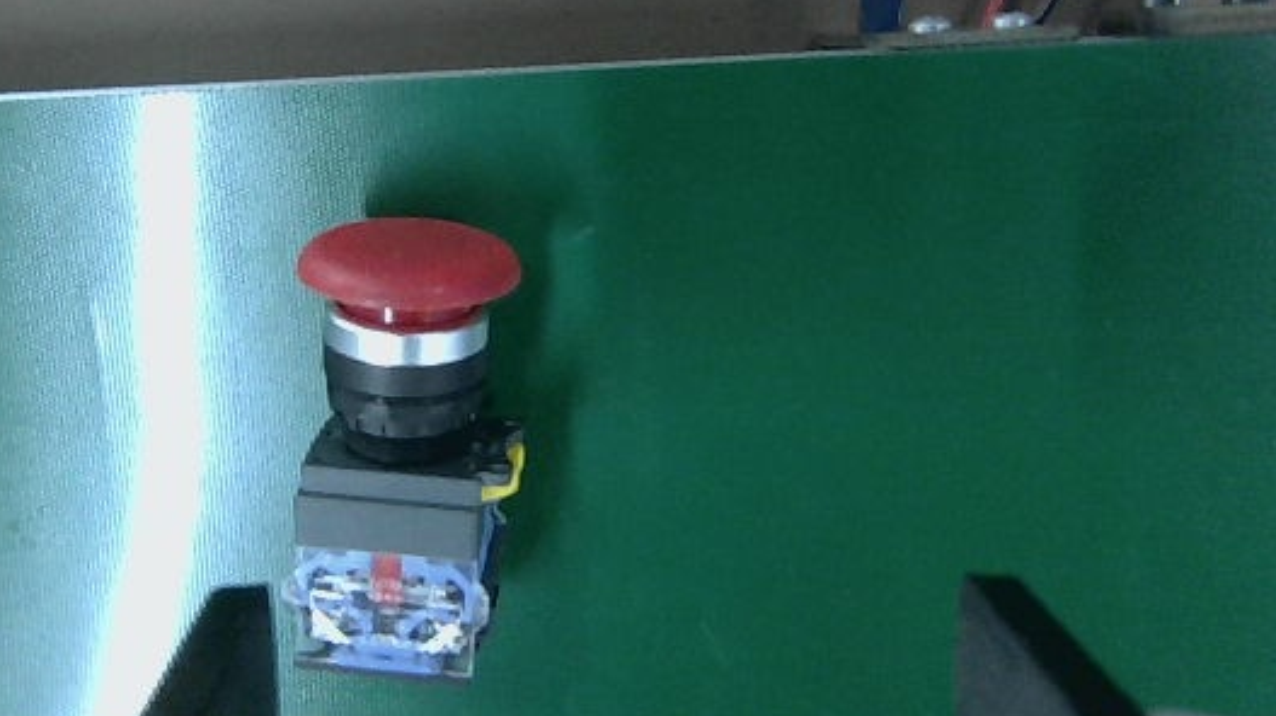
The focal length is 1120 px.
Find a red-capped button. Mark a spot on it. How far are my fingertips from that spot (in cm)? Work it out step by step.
Where the fingertips would meet: at (611, 613), depth ≈ 16.0 cm
Red-capped button: at (393, 272), depth ≈ 19.2 cm
Forward = object depth − fingertip depth = 19.2 − 16.0 = 3.2 cm
Right of the fingertips ≈ -3.5 cm
Down from the fingertips ≈ -4.7 cm
Distance = √(forward² + right² + down²) = √(3.2² + (-3.5)² + (-4.7)²) = 6.7 cm
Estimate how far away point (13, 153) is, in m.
0.22
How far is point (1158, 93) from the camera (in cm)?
19.7
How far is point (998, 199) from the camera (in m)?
0.20
